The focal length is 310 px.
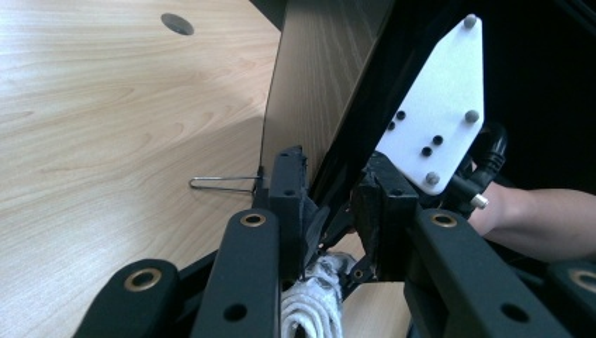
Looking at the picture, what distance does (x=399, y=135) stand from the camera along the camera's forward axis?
0.465 ft

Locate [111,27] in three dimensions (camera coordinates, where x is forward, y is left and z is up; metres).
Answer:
(0.377, 0.232, 0.176)

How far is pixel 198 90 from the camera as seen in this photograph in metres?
0.40

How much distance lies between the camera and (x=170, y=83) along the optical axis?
375mm

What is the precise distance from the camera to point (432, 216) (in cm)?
7.6

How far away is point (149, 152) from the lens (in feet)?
0.99

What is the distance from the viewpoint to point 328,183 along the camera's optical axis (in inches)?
3.60

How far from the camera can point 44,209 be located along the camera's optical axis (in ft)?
0.74

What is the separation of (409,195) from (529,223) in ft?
0.90

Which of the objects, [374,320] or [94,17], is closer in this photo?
[374,320]

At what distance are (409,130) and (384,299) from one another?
0.28 meters

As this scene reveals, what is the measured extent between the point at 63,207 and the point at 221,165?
0.15 meters

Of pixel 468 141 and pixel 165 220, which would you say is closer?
pixel 468 141

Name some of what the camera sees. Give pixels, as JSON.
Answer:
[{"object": "thin wire stand", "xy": [225, 183]}]

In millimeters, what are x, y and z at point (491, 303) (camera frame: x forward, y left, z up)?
(50, -32, -22)

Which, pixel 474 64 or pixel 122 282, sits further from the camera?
pixel 474 64

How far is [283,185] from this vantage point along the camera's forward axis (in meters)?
0.09

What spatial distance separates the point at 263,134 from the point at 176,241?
0.19m
